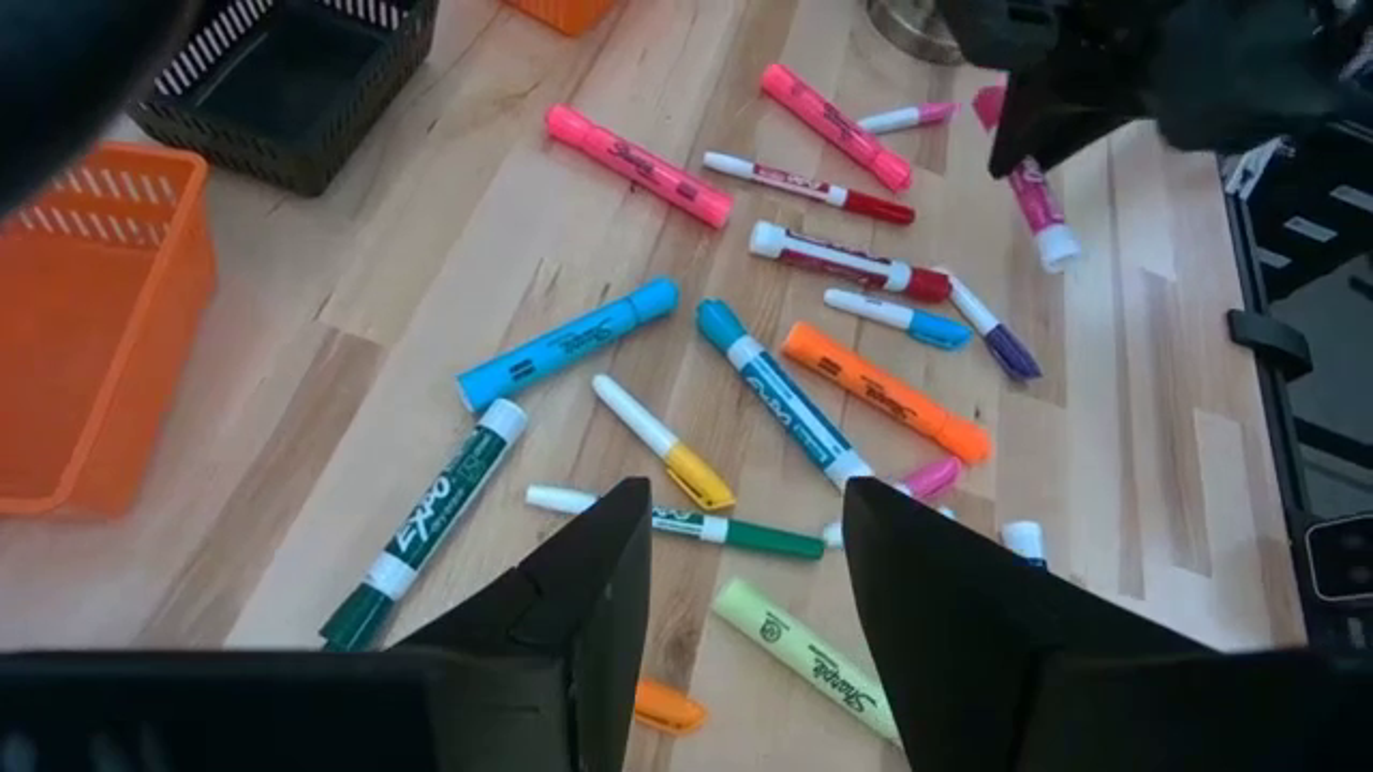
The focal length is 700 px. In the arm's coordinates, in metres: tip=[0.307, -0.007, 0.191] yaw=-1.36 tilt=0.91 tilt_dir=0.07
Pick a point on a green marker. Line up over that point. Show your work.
Green marker: at (355, 625)
Going straight down, the gripper lands at: (625, 695)
Offset right in the image ≈ -0.104 m
Offset up in the image ≈ 0.018 m
Image right, in the arm's axes = (cos(yaw), sin(yaw)) = (cos(-1.36), sin(-1.36)) = (0.209, -0.978)
Image up, in the arm's axes = (-sin(yaw), cos(yaw)) = (0.978, 0.209)
Move = offset right × image right + offset up × image up = -0.104 × (0.209, -0.978) + 0.018 × (0.978, 0.209) = (-0.004, 0.105) m
Goal = tip + move = (0.307, -0.007) + (-0.004, 0.105) = (0.303, 0.098) m
Length of the move = √((-0.004)² + 0.105²) = 0.105 m
Lined up to begin with (within 0.02 m)? 0.105 ≥ 0.02, so no
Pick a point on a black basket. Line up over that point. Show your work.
Black basket: at (284, 78)
Going straight down, the gripper lands at: (625, 695)
Offset right in the image ≈ -0.209 m
Offset up in the image ≈ 0.305 m
Image right, in the arm's axes = (cos(yaw), sin(yaw)) = (cos(-1.36), sin(-1.36)) = (0.209, -0.978)
Image up, in the arm's axes = (-sin(yaw), cos(yaw)) = (0.978, 0.209)
Move = offset right × image right + offset up × image up = -0.209 × (0.209, -0.978) + 0.305 × (0.978, 0.209) = (0.255, 0.268) m
Goal = tip + move = (0.307, -0.007) + (0.255, 0.268) = (0.562, 0.261) m
Length of the move = √(0.255² + 0.268²) = 0.370 m
Lined up to begin with (within 0.02 m)? 0.370 ≥ 0.02, so no
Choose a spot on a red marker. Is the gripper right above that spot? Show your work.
Red marker: at (854, 202)
Going straight down, the gripper lands at: (625, 695)
Offset right in the image ≈ 0.125 m
Offset up in the image ≈ 0.282 m
Image right, in the arm's axes = (cos(yaw), sin(yaw)) = (cos(-1.36), sin(-1.36)) = (0.209, -0.978)
Image up, in the arm's axes = (-sin(yaw), cos(yaw)) = (0.978, 0.209)
Move = offset right × image right + offset up × image up = 0.125 × (0.209, -0.978) + 0.282 × (0.978, 0.209) = (0.302, -0.063) m
Goal = tip + move = (0.307, -0.007) + (0.302, -0.063) = (0.609, -0.070) m
Length of the move = √(0.302² + (-0.063)²) = 0.309 m
Lined up (within 0.02 m)? 0.309 ≥ 0.02, so no
